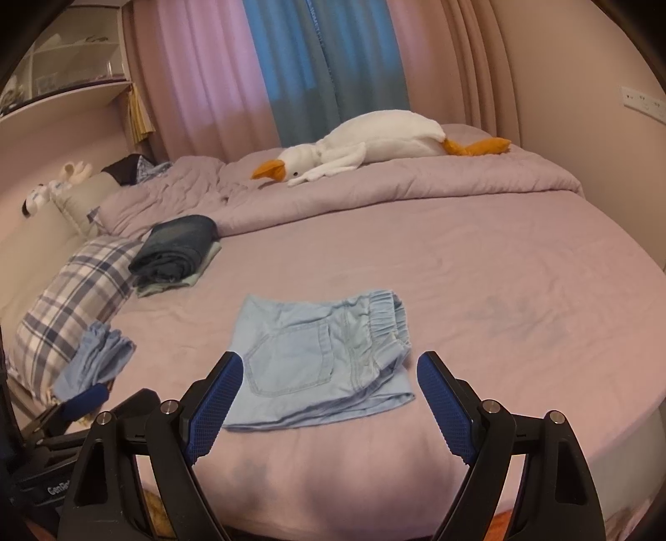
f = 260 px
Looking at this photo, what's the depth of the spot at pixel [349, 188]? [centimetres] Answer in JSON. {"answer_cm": 65.6}
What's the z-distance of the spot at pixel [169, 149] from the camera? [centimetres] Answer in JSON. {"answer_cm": 123.6}
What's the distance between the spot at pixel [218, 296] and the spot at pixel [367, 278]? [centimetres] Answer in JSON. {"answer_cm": 30.6}
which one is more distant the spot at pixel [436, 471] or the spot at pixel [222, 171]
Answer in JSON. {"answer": "spot at pixel [222, 171]"}
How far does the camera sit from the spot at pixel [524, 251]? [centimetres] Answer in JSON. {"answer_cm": 38.5}
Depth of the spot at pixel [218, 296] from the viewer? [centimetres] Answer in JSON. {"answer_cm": 50.1}
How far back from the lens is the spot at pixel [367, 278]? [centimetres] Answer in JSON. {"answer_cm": 43.5}
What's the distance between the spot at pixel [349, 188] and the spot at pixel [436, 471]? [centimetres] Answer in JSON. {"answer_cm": 64.6}
